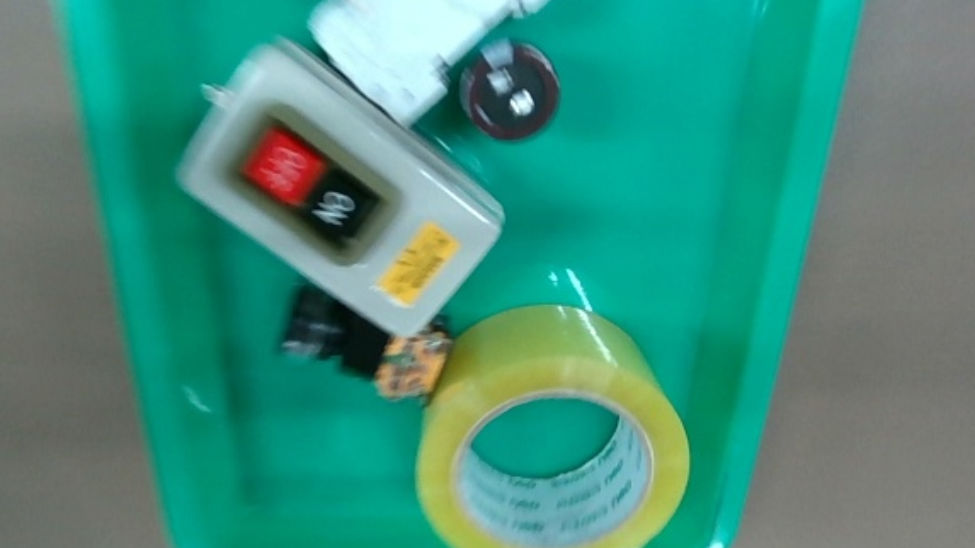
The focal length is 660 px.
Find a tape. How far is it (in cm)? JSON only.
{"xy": [541, 526], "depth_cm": 29.8}
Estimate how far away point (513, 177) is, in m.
0.26
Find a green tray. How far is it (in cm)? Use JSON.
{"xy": [696, 38], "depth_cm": 24.1}
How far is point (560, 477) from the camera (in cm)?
32.5
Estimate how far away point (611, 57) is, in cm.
24.3
